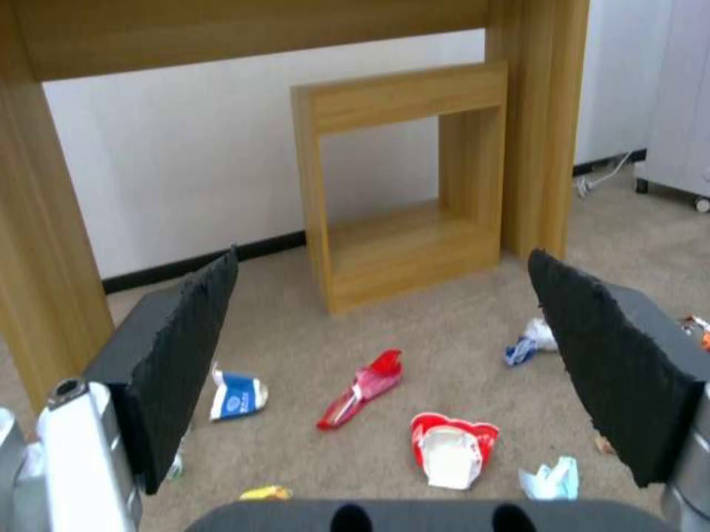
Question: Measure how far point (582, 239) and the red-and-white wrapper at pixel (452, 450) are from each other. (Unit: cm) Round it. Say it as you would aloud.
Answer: ninety-eight centimetres

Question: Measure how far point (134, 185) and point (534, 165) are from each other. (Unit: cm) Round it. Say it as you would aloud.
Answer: one hundred thirty-five centimetres

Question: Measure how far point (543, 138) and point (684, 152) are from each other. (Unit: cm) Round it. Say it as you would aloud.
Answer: eighty centimetres

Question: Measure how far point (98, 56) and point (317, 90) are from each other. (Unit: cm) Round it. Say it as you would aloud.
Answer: fifty-seven centimetres

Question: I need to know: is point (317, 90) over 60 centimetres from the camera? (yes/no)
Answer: yes

